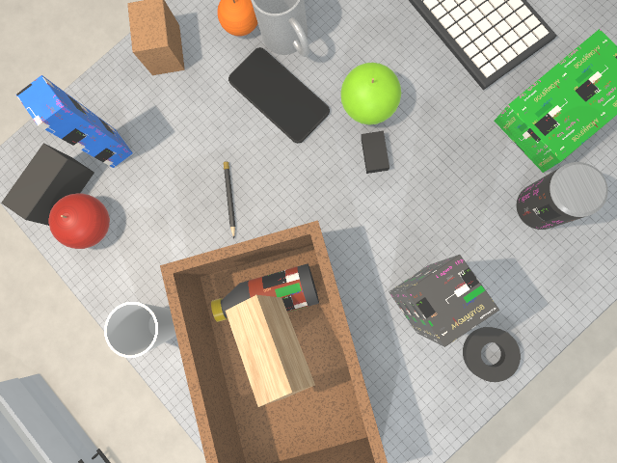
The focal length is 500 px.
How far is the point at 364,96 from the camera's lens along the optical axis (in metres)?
0.661

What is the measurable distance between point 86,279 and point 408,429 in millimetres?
506

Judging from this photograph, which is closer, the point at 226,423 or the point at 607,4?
the point at 226,423

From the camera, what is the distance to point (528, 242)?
69.5cm

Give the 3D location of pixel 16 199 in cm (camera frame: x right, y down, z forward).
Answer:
(-39.5, -4.4, 67.2)

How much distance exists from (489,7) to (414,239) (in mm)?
359

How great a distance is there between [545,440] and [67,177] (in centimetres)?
153.3

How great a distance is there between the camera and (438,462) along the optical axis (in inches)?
26.20

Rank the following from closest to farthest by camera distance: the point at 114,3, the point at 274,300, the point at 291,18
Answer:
the point at 274,300
the point at 291,18
the point at 114,3

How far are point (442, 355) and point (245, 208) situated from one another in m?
0.346

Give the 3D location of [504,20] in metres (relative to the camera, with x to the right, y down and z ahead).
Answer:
(0.287, -0.308, 0.724)

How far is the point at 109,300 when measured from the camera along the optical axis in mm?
723

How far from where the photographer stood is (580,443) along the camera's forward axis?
1.520 m

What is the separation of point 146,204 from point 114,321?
193mm

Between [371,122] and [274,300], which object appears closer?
[274,300]

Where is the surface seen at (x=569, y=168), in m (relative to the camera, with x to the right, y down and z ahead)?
(0.307, -0.074, 0.583)

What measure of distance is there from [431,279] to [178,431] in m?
1.357

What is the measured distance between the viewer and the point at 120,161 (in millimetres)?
744

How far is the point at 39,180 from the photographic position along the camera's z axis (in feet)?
2.208

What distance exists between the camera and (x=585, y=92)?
656 millimetres

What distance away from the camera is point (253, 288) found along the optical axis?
0.656m

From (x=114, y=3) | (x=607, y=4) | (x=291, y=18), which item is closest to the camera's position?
(x=291, y=18)
